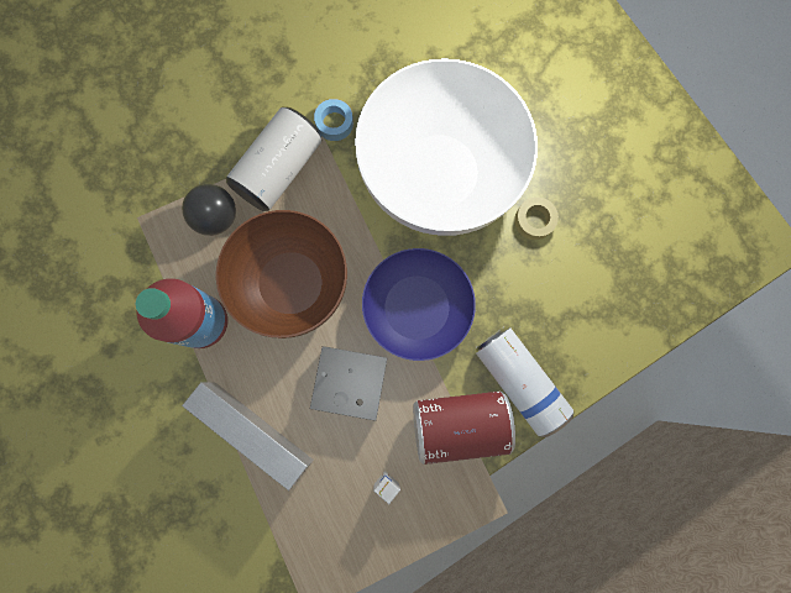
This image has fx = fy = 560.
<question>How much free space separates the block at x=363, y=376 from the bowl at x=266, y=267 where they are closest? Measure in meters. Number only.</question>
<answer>0.022</answer>
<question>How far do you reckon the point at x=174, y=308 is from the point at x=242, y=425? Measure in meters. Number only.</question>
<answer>0.156</answer>
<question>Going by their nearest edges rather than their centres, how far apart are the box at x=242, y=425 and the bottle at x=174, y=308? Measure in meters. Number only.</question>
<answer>0.046</answer>
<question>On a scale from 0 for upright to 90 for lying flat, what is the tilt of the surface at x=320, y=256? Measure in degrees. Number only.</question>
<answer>49</answer>
